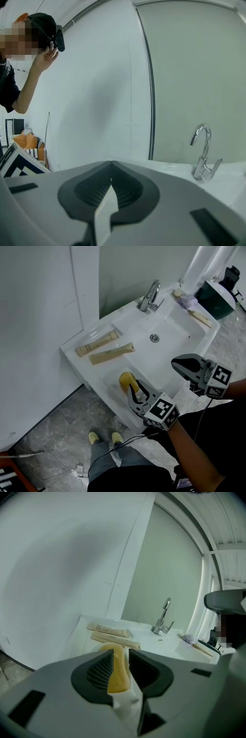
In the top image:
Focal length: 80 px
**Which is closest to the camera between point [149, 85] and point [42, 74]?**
point [149, 85]

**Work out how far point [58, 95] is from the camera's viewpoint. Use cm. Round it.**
76

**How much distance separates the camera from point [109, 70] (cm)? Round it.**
51

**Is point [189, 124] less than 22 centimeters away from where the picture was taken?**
nope

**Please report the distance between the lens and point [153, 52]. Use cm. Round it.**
52

